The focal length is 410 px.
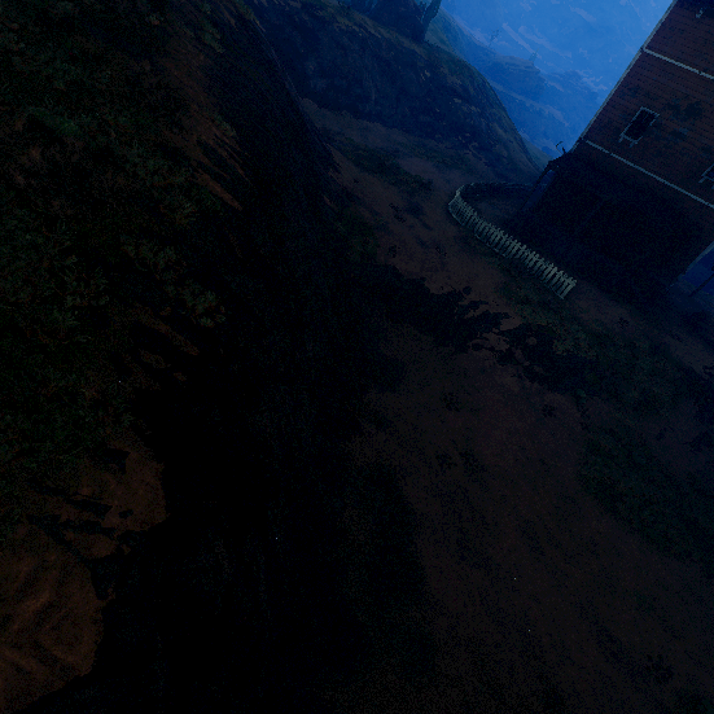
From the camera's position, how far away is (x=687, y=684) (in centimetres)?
975

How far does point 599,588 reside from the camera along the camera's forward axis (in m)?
10.7

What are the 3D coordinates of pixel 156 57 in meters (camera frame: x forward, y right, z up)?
(8.69, -4.39, 6.53)

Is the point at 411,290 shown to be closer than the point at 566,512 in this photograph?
No

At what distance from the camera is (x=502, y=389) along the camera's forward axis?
15.0 meters

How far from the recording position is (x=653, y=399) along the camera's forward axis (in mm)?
17534

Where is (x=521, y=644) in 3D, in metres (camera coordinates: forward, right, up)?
(8.92, 3.39, -5.96)

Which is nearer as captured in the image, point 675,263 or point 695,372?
point 695,372

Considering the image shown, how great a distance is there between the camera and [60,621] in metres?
2.87

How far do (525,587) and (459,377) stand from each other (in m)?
6.71

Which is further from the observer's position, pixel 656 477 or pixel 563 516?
pixel 656 477

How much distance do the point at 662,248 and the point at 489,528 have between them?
18.4m

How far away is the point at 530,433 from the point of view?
46.6 ft

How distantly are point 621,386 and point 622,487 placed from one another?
456cm

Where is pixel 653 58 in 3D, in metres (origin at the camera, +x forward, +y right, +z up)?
(18.87, 13.38, 13.49)

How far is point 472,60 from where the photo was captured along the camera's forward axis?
7610cm

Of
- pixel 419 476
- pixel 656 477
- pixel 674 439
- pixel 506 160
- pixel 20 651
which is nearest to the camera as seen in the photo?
pixel 20 651

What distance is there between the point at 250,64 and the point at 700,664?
816 inches

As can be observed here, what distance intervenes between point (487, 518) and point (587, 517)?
142 inches

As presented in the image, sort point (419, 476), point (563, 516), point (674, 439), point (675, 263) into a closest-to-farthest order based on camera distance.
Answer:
point (419, 476), point (563, 516), point (674, 439), point (675, 263)

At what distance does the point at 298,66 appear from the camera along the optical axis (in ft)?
88.4

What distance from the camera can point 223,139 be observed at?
8.39 m

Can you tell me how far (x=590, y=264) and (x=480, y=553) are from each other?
56.4ft
